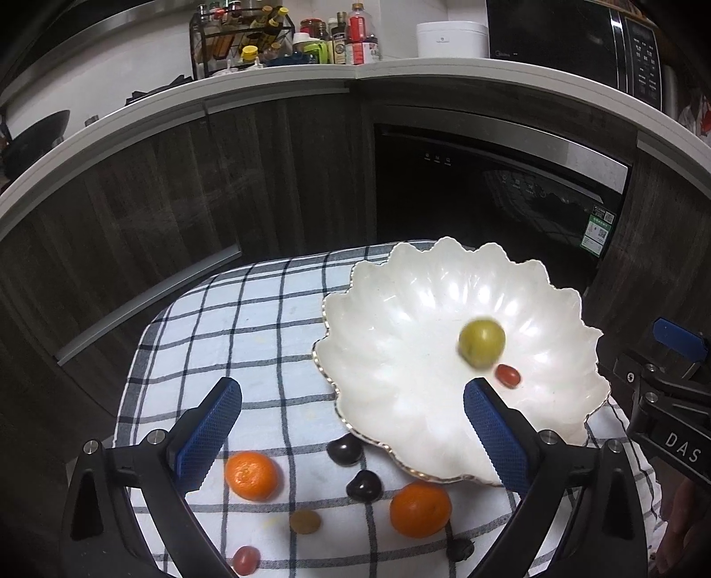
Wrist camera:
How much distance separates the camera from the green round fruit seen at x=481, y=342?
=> 0.236 meters
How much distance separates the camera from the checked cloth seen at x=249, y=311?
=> 0.347 meters
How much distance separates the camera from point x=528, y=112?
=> 0.306 meters
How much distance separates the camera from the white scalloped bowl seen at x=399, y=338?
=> 0.295 meters
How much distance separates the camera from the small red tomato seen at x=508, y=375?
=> 0.228 meters
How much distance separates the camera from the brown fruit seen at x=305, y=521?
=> 0.153 meters
